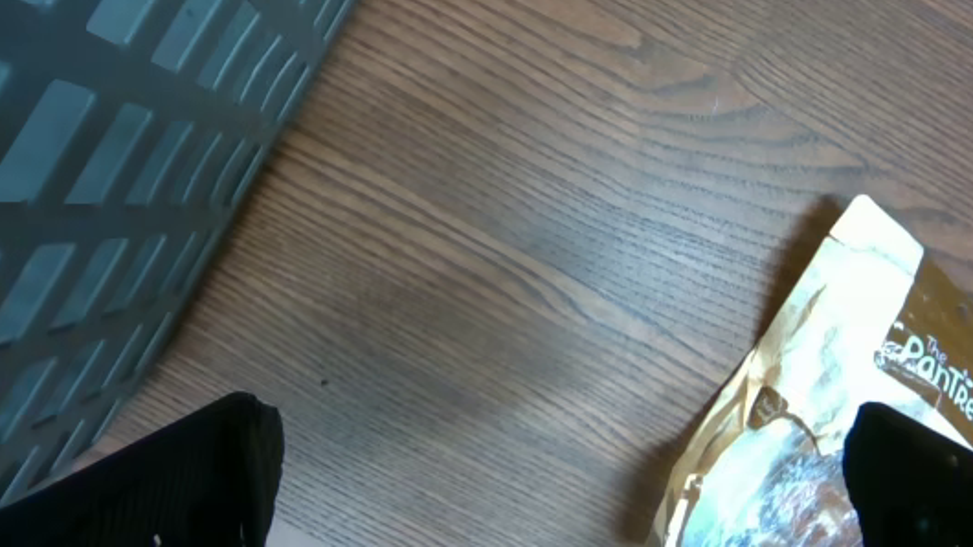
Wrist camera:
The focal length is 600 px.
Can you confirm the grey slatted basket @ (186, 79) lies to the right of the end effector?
Nope.
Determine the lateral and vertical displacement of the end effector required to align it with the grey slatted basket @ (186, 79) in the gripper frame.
Left by 4.0 inches, then up by 1.4 inches.
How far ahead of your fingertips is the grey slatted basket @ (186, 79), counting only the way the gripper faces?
3.5 inches.
